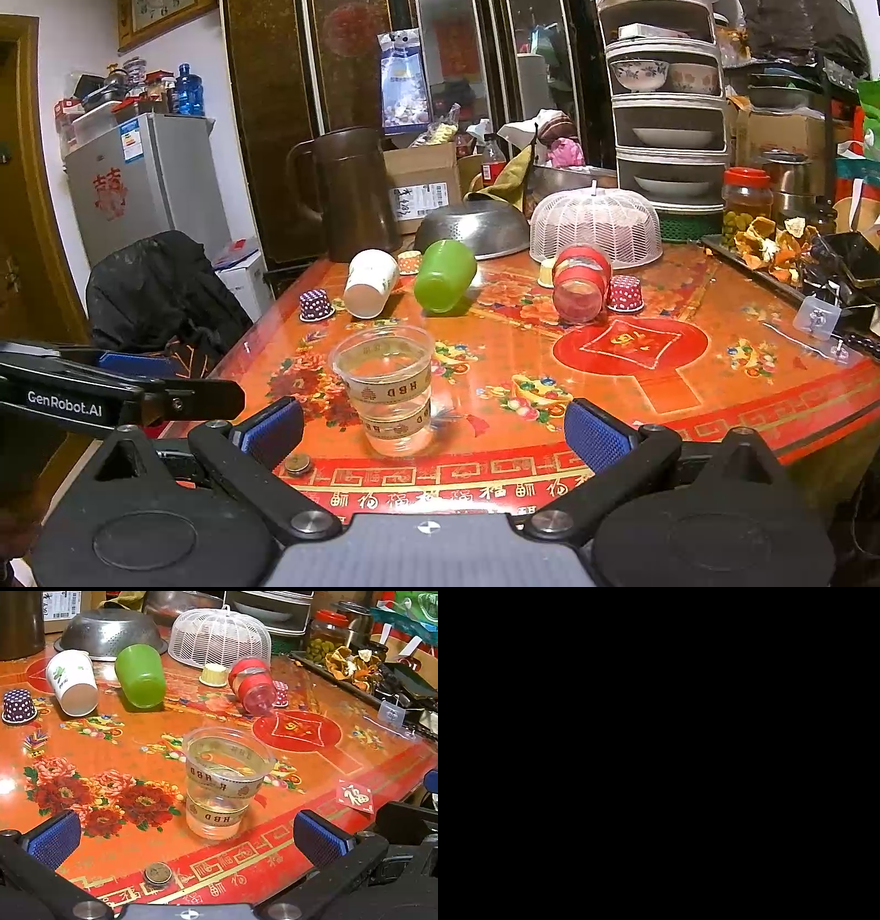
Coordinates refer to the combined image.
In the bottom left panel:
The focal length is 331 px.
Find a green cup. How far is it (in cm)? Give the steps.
Location: (141, 675)
Edge pixels: (118, 682), (163, 671)
Span in pixels = sqrt((163 - 118)^2 + (682 - 671)^2) = 46 px
Actual span: about 6.2 cm
Depth = focal length * actual span / span in pixels = 331 * 6.2 / 46 = 44.6 cm
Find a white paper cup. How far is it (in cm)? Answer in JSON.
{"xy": [72, 682], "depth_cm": 38.0}
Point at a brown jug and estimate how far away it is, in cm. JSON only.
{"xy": [8, 595], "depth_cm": 51.2}
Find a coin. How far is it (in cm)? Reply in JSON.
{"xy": [157, 873], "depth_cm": 22.9}
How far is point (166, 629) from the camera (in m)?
0.845
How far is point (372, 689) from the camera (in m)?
0.603
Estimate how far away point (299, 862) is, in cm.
26.0
